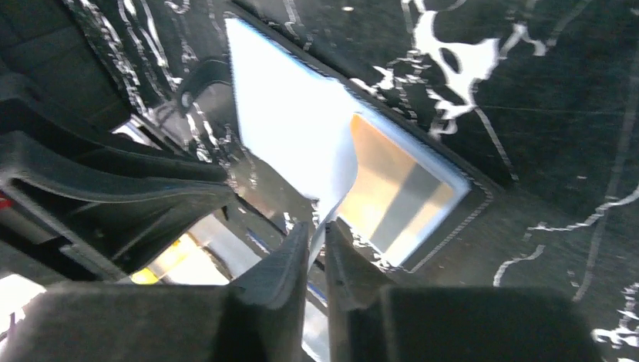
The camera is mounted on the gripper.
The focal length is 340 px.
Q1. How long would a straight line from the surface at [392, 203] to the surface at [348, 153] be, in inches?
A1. around 1.3 inches

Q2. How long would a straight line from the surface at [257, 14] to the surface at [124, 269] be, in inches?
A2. around 6.1 inches

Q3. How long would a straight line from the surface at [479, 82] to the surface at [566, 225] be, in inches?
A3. around 2.4 inches

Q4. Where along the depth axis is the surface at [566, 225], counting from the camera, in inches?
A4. around 4.6 inches

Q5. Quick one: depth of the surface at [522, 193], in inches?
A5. around 4.8 inches

